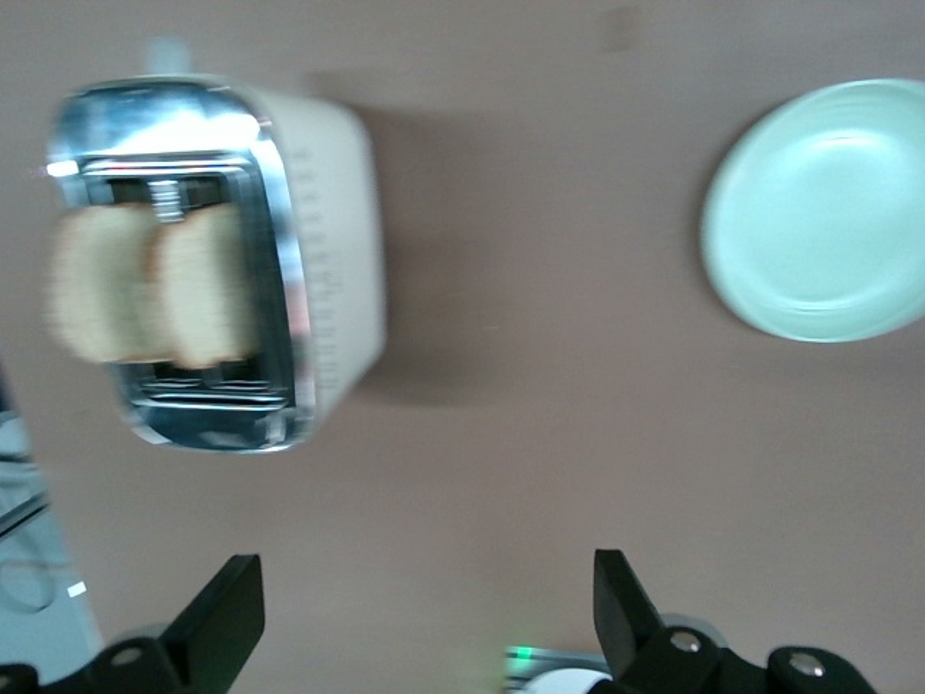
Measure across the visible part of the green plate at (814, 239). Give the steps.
True size: about 19.4 cm
Edges: (812, 93), (812, 340)
Size in pixels = 340 - 93 = 247 px
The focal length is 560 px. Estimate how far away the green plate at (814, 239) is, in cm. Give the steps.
Depth = focal length * true size / size in pixels = 560 * 19.4 / 247 = 44.0 cm
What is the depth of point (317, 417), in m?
0.41
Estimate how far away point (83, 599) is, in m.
0.76
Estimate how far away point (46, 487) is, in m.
0.70
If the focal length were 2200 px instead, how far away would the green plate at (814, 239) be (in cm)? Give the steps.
Depth = focal length * true size / size in pixels = 2200 * 19.4 / 247 = 172.8 cm
